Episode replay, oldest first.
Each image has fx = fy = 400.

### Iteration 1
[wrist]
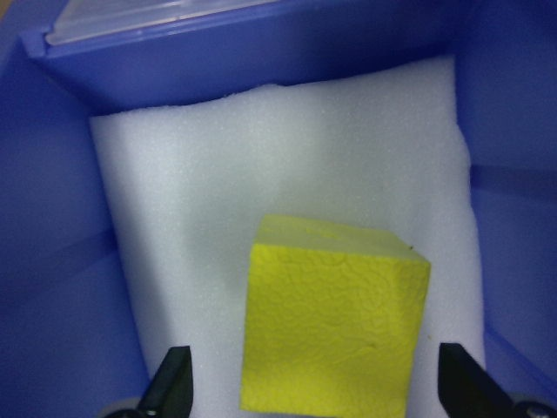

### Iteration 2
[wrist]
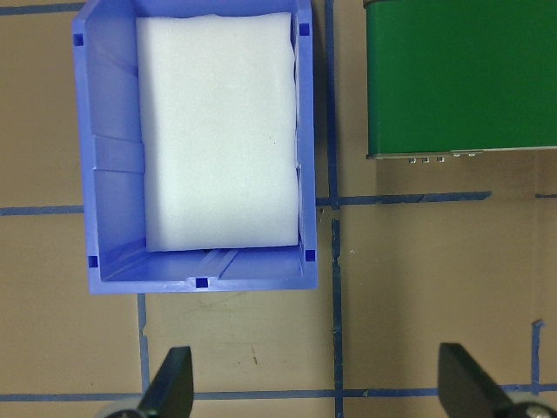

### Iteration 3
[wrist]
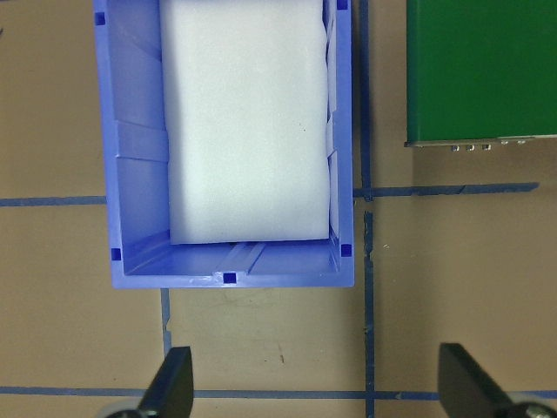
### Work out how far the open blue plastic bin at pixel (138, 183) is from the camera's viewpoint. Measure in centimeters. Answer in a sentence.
The range from the camera to the open blue plastic bin at pixel (138, 183) is 36.8 cm.

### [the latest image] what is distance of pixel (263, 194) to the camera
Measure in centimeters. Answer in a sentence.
The distance from the camera to pixel (263, 194) comes out to 42.7 cm.

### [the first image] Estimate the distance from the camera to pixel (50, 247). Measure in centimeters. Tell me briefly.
The picture puts pixel (50, 247) at a depth of 14.8 cm.

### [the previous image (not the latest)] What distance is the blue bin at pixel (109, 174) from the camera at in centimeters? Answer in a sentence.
The distance between the lens and the blue bin at pixel (109, 174) is 37.4 cm.

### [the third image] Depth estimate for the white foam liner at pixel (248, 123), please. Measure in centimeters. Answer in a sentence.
The white foam liner at pixel (248, 123) has a depth from the camera of 42.3 cm.

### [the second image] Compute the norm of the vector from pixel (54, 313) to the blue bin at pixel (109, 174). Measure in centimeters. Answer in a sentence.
The direct distance between pixel (54, 313) and the blue bin at pixel (109, 174) works out to 24.2 cm.

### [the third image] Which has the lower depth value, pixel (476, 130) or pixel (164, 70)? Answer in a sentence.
Between pixel (476, 130) and pixel (164, 70), the lens is nearest to pixel (476, 130).

